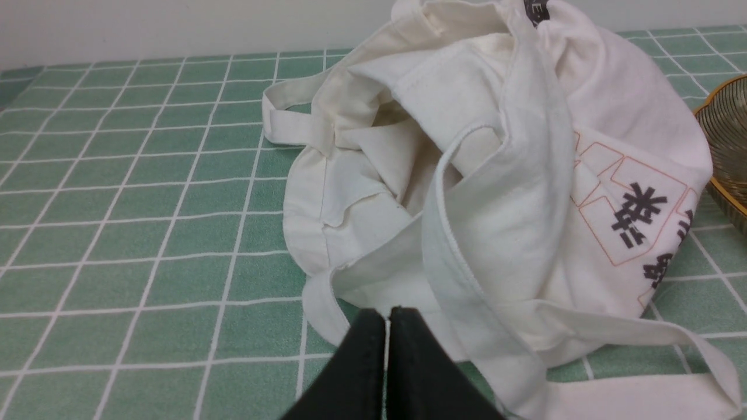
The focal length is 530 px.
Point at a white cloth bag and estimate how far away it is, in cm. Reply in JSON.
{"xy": [499, 175], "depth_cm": 22.6}
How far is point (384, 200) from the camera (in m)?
0.33
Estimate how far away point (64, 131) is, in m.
0.45
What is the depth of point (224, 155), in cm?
41.7
